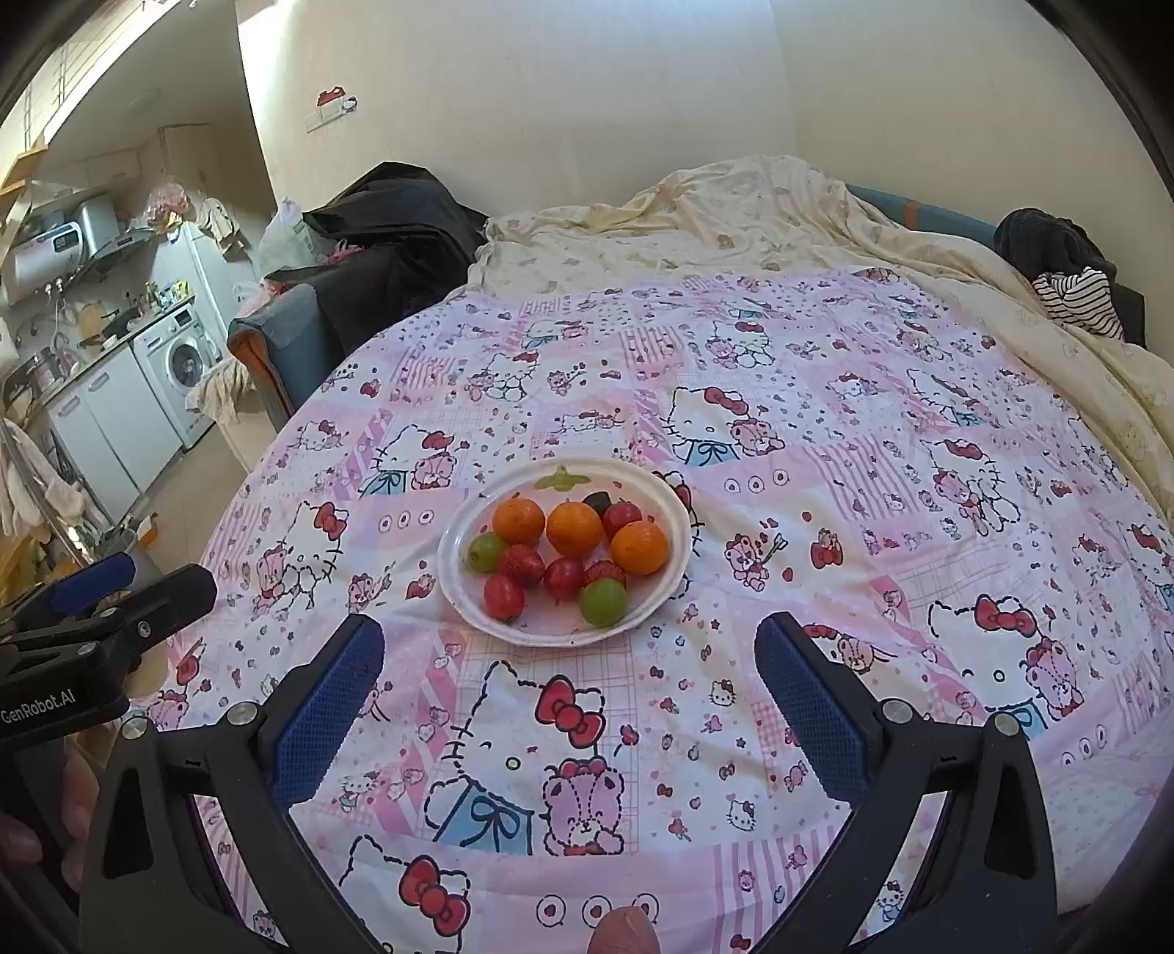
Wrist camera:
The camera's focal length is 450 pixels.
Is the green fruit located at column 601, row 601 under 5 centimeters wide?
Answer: yes
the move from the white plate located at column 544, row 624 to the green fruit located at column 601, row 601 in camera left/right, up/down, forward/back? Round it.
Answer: 4 centimeters right, then 2 centimeters up, then 3 centimeters back
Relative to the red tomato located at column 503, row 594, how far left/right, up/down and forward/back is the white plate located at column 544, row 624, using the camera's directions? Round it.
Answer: 3 centimeters right, then 2 centimeters down, then 0 centimeters forward
